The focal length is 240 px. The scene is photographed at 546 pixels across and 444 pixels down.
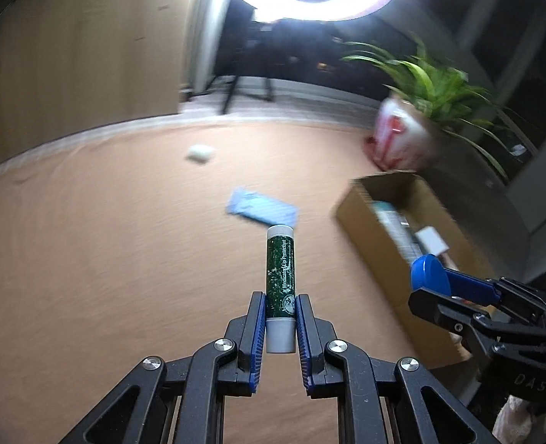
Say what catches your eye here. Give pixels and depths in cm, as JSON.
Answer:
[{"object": "box", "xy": [371, 221], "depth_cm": 25.3}, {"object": "tin", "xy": [430, 275], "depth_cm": 13.0}, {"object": "green lip balm tube", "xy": [279, 278], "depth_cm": 11.9}]

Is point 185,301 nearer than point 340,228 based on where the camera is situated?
Yes

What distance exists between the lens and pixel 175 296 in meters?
0.201

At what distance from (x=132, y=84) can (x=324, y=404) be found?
20.47 inches

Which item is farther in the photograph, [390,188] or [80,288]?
[390,188]

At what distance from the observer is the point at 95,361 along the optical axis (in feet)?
0.454

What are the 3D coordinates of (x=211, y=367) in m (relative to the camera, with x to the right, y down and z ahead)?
(-0.020, 0.045, 0.062)

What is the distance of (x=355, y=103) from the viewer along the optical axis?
67.3 centimetres

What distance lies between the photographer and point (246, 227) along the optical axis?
26.9cm

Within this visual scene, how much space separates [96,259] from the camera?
195mm

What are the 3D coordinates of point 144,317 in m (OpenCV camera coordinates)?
(-0.118, 0.085, 0.180)

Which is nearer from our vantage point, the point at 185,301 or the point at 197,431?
the point at 197,431

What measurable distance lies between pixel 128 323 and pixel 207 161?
235mm

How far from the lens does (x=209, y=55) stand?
1.309 ft

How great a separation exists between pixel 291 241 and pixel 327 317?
5.37 inches

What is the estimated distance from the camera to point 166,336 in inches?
6.93

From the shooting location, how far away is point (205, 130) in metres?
0.364

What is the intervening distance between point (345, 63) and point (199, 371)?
76.7cm
